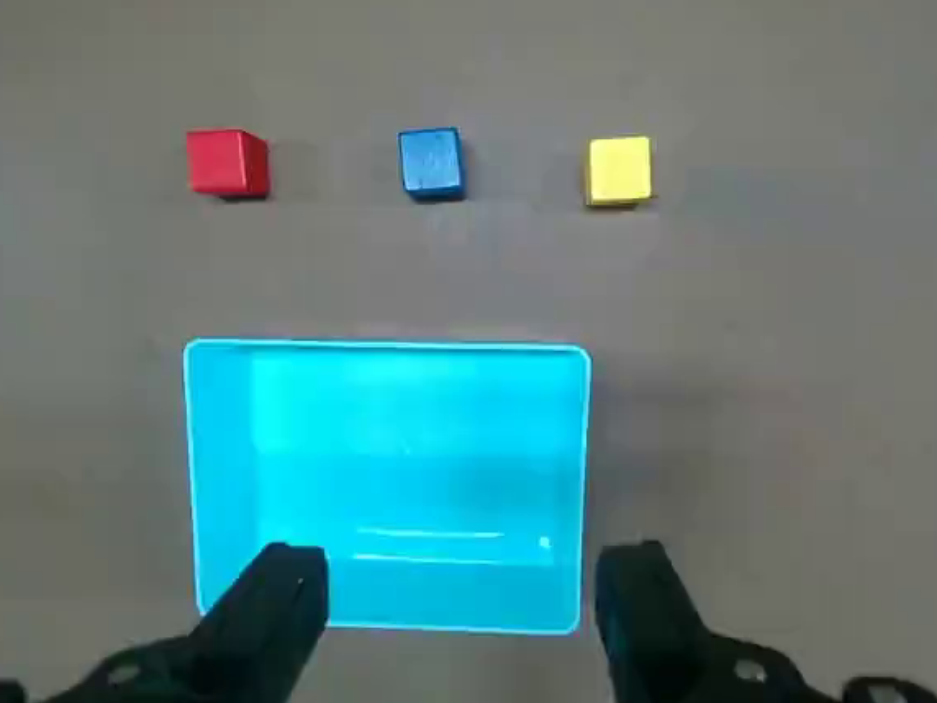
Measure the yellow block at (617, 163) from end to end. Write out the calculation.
Physical size: about 5.3 cm
Endpoints: (617, 139), (619, 204)
Apparent size = sqrt((619 - 617)^2 + (204 - 139)^2) = 65 px
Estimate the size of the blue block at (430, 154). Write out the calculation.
Physical size: about 5.5 cm
Endpoints: (429, 130), (434, 199)
Apparent size = sqrt((434 - 429)^2 + (199 - 130)^2) = 69 px
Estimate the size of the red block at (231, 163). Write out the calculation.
Physical size: about 6.3 cm
Endpoints: (189, 163), (267, 163)
Apparent size = 267 - 189 = 78 px
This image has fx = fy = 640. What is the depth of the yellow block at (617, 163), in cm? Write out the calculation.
Depth = focal length * physical size / apparent size = 640 * 5.3 / 65 = 52.2 cm
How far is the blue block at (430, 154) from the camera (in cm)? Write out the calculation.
Depth = focal length * physical size / apparent size = 640 * 5.5 / 69 = 51.0 cm
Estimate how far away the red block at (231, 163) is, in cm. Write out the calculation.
Depth = focal length * physical size / apparent size = 640 * 6.3 / 78 = 51.7 cm
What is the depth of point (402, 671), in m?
0.639
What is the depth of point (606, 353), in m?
0.588
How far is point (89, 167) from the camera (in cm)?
57.9
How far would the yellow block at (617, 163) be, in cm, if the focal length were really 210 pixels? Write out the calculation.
Depth = focal length * physical size / apparent size = 210 * 5.3 / 65 = 17.1 cm
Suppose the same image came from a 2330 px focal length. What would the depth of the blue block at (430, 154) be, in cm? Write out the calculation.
Depth = focal length * physical size / apparent size = 2330 * 5.5 / 69 = 185.7 cm
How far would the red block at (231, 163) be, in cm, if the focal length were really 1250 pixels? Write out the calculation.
Depth = focal length * physical size / apparent size = 1250 * 6.3 / 78 = 101.0 cm
